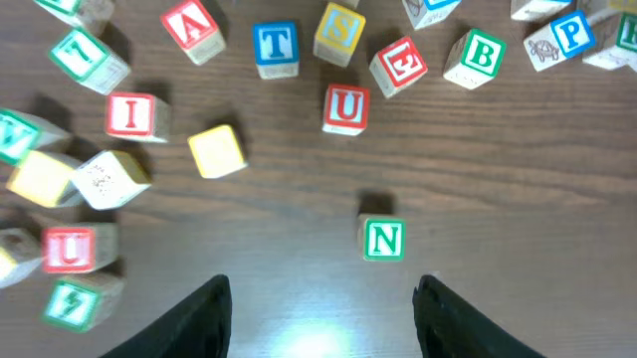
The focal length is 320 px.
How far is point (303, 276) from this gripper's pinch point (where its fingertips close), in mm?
172

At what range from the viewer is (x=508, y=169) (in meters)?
0.275

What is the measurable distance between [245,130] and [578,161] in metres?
0.288

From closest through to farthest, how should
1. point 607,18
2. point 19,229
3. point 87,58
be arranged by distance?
point 87,58, point 19,229, point 607,18

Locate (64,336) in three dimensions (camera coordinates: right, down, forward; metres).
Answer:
(-0.197, 0.121, 0.245)

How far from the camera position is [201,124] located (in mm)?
255

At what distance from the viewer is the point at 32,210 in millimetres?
244

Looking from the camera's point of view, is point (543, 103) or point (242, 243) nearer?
point (242, 243)

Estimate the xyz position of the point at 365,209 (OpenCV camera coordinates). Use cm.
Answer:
(3.7, 2.4, 26.5)

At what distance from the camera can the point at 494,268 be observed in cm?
27.3

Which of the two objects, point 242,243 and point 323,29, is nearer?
point 323,29

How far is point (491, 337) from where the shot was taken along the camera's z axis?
0.060 metres

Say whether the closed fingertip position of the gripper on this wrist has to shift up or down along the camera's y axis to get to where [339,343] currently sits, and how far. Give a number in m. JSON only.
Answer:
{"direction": "down", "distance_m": 0.100}

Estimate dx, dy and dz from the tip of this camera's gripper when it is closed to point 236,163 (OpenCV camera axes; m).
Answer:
(-0.058, -0.045, 0.132)

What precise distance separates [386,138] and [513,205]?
12.4cm

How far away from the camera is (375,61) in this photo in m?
0.244

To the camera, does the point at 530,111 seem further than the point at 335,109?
Yes

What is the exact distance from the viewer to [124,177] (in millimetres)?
221

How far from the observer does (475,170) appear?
273 millimetres

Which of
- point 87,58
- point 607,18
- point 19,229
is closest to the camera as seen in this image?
point 87,58

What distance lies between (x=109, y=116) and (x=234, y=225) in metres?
0.116

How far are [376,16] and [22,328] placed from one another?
0.369 m

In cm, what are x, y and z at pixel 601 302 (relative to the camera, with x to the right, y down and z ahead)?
(24.6, 10.8, 28.1)

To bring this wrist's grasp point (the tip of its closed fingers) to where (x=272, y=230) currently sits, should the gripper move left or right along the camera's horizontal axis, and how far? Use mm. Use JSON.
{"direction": "left", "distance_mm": 38}

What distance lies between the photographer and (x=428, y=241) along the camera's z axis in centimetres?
26.9

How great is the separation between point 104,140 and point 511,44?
34.4 cm

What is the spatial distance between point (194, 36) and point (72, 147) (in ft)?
0.425
